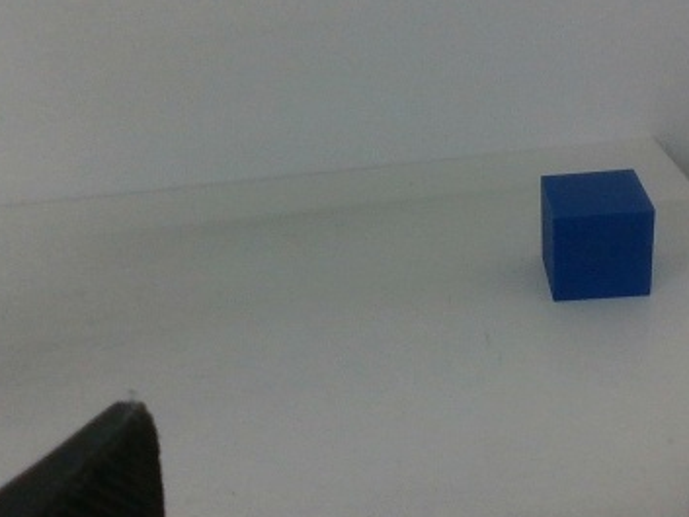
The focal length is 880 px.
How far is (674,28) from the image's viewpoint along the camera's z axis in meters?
0.597

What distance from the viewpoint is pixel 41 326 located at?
50.6 cm

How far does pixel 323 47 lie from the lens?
601 mm

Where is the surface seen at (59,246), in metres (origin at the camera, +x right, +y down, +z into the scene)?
(-0.189, -0.008, 0.593)

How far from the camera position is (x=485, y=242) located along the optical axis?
21.00 inches

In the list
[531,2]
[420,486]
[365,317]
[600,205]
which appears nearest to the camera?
[420,486]

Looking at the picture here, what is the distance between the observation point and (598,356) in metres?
0.422

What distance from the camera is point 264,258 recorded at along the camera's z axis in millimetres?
547

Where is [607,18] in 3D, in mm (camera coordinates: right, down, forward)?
(179, -163, 593)

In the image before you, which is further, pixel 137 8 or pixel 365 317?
pixel 137 8

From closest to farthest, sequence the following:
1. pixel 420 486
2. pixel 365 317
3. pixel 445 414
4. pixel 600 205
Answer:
pixel 420 486 < pixel 445 414 < pixel 600 205 < pixel 365 317

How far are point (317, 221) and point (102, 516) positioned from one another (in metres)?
0.488

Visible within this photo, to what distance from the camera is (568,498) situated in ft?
1.128

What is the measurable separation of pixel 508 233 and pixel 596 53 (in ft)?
0.525

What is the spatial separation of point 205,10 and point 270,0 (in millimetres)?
44

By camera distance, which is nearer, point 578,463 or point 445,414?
point 578,463

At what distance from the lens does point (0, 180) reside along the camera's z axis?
64.8 centimetres

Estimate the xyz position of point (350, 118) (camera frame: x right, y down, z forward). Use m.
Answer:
(0.004, -0.100, 0.626)

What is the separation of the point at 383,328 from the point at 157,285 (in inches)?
5.94

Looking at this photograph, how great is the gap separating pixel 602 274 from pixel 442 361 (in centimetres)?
9.8

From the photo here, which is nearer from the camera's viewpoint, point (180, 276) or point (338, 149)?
point (180, 276)

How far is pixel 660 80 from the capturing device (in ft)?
2.018

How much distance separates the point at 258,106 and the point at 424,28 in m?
0.128
